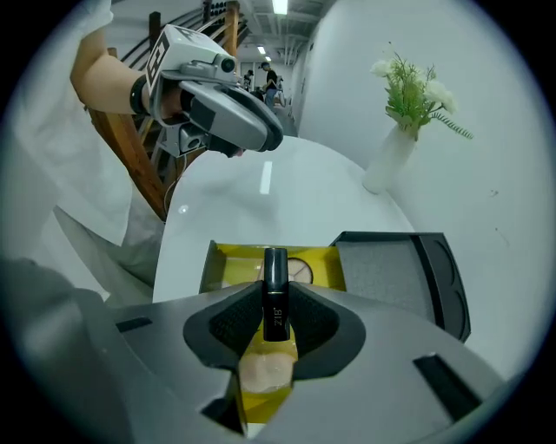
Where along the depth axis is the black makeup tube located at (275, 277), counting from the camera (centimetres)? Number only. 11.2
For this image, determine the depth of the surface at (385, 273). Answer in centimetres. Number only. 12.2
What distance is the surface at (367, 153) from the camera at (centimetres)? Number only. 48.3
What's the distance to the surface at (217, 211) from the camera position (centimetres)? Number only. 22.9
